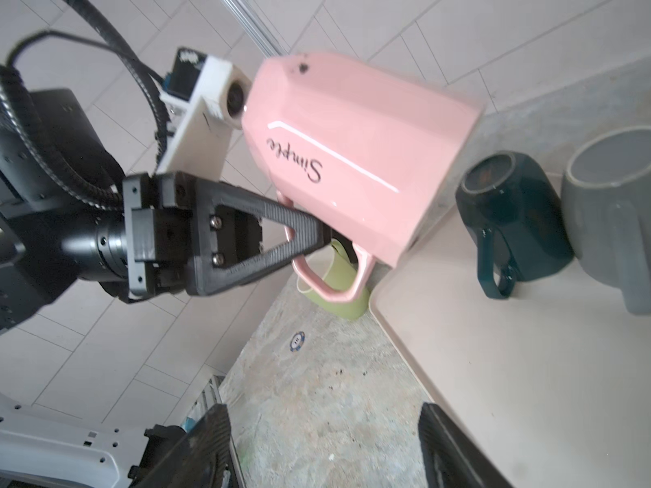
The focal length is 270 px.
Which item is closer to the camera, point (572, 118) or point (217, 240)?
point (217, 240)

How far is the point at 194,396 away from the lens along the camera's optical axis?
0.693 m

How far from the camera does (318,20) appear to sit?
0.617 metres

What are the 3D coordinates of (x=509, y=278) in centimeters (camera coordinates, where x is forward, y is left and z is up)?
(27.9, -18.7, -3.4)

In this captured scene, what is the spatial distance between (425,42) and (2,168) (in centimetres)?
59.8

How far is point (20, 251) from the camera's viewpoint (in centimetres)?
17.8

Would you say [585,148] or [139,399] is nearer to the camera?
[585,148]

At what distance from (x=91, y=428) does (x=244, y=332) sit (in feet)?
1.377

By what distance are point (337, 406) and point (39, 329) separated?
63.3 cm

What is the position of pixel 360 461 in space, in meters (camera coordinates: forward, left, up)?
(0.298, -0.040, -0.232)

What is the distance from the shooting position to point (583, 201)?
0.681 feet

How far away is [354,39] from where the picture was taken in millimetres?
602

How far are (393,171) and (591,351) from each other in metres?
0.238

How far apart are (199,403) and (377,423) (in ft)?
1.811

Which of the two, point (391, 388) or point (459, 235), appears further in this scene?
point (459, 235)

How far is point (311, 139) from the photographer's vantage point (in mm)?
133

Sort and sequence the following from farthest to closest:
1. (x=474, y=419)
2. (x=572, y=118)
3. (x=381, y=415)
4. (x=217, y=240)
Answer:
(x=572, y=118), (x=381, y=415), (x=474, y=419), (x=217, y=240)

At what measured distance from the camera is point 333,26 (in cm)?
60.8

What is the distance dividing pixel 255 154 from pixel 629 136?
10.04 inches

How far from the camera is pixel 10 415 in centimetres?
29.2

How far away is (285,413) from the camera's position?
0.433 m

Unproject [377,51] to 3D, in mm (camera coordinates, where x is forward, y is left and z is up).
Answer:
(592, -106, 370)

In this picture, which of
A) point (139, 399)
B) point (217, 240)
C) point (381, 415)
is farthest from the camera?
point (139, 399)
